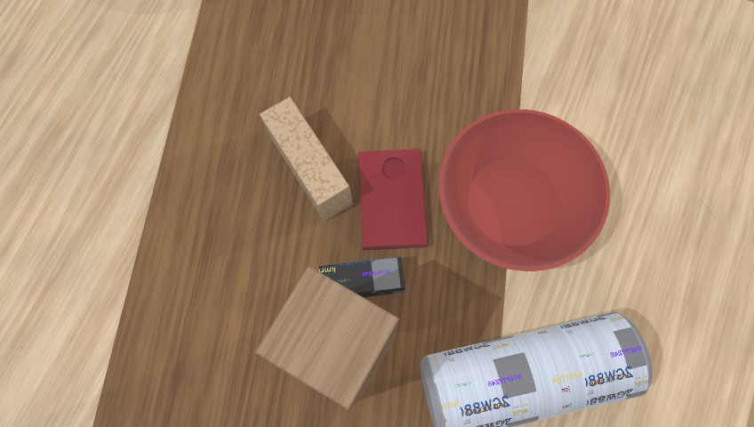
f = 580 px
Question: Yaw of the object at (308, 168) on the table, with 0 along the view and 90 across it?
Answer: 30 degrees.

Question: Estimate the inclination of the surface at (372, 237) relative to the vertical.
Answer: 90 degrees.

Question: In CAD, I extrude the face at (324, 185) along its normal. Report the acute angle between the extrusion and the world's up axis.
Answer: 0 degrees.

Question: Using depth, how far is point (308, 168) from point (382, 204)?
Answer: 6.1 centimeters.

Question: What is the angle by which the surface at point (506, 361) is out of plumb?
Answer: 63 degrees.

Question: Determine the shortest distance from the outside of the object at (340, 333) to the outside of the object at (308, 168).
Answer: 5.9 centimeters.

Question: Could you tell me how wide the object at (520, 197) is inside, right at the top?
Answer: 10.8 centimeters.

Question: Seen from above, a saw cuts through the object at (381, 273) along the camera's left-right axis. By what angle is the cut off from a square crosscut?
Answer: 86 degrees.

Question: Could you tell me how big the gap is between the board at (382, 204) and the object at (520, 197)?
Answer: 2.0 centimeters.

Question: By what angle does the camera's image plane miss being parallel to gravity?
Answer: 74 degrees.

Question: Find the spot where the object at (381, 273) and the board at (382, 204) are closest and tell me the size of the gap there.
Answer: 1.0 centimeters.

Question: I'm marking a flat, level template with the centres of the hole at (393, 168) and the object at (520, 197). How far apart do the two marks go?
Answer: 8.9 centimeters.

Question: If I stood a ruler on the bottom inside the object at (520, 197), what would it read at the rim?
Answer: 3.3 centimeters.

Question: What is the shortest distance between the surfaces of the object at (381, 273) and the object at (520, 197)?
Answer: 3.9 centimeters.

